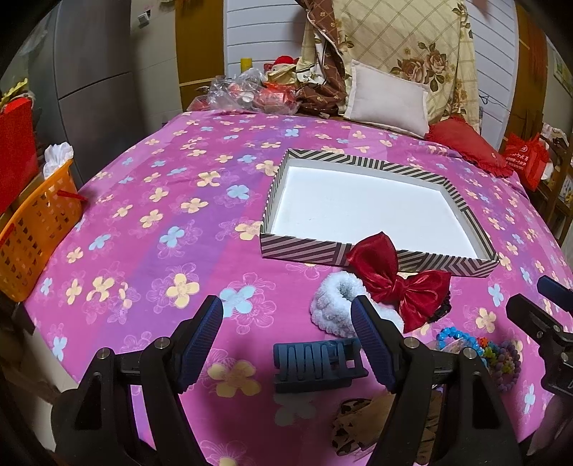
> I'm trying to tell which is farther from the camera, the red satin bow seen at (398, 278) or the pink floral bedspread seen at (161, 215).
the pink floral bedspread
> Quick one: the striped box seen at (304, 249) nearer the lens than the white fluffy scrunchie seen at (340, 305)? (Y/N)
N
> How far is the spot at (285, 73) from where the picture was taken?
approximately 83.1 cm
> What's the camera's distance to the spot at (111, 199)?
approximately 33.1 cm
> is the spot at (432, 262) nearer to camera compared to the spot at (317, 224)
(Y/N)
Y
